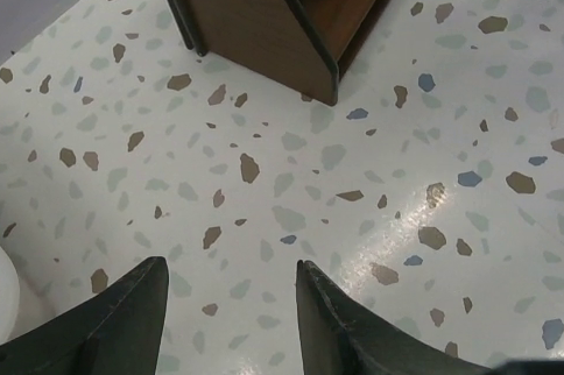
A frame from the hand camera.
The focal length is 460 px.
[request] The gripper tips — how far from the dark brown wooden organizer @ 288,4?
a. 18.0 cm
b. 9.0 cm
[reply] a. 18.0 cm
